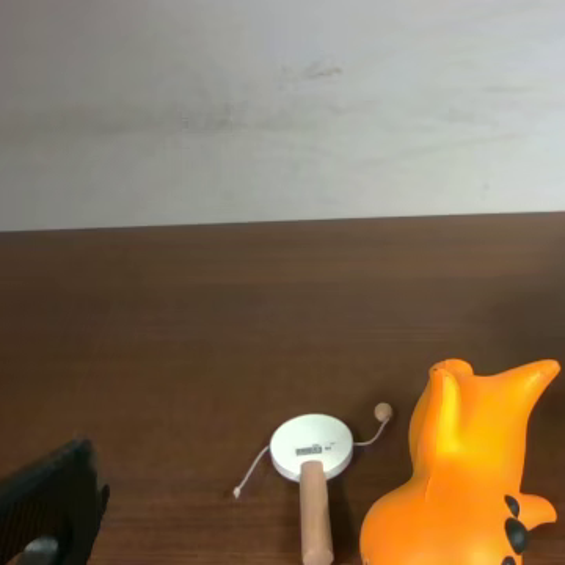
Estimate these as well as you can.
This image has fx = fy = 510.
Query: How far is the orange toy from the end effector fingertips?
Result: 134 mm.
